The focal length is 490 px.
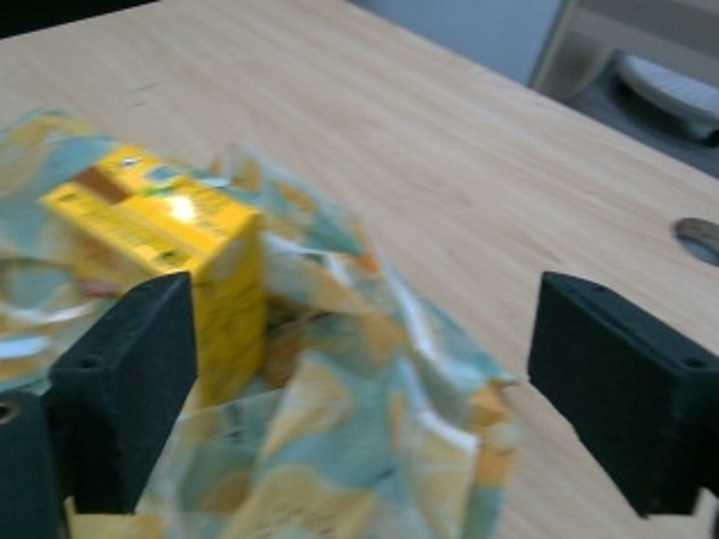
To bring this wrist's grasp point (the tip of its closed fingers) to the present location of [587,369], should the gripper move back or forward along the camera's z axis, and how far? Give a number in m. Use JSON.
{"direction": "back", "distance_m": 0.027}

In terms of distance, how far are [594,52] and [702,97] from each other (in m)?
0.348

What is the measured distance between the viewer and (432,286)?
29.6 centimetres

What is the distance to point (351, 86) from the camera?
439 millimetres

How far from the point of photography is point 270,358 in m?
0.224

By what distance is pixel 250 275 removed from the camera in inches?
7.06

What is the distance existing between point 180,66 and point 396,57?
20.8cm

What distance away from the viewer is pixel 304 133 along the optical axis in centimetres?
38.3

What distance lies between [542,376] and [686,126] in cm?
186.9

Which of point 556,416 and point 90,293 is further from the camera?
point 556,416

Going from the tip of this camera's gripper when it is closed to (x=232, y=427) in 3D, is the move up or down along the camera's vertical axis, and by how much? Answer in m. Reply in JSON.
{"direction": "down", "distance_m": 0.056}

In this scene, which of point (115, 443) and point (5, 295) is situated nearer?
point (115, 443)

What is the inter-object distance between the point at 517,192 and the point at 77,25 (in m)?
0.443

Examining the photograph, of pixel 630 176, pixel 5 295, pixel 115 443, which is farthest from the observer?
pixel 630 176

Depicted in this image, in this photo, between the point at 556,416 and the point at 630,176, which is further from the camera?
the point at 630,176

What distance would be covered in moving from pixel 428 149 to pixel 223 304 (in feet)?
0.864

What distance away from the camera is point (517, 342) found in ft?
0.909

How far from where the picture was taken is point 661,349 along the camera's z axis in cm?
7.3

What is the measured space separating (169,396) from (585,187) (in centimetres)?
37.1

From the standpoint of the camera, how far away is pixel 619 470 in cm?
8.0

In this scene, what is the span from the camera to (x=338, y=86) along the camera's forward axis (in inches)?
17.18

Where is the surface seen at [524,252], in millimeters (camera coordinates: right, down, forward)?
(106, -11, 326)

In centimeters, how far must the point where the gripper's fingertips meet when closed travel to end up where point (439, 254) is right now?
20.8

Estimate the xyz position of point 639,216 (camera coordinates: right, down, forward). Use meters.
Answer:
(0.201, -0.038, 0.367)

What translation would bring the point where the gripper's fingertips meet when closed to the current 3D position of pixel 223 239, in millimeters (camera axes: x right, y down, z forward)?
(-44, -16, 42)

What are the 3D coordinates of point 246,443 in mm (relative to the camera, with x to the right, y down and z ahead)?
(-45, 68, 189)

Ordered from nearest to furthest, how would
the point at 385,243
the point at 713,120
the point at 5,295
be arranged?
the point at 5,295 → the point at 385,243 → the point at 713,120
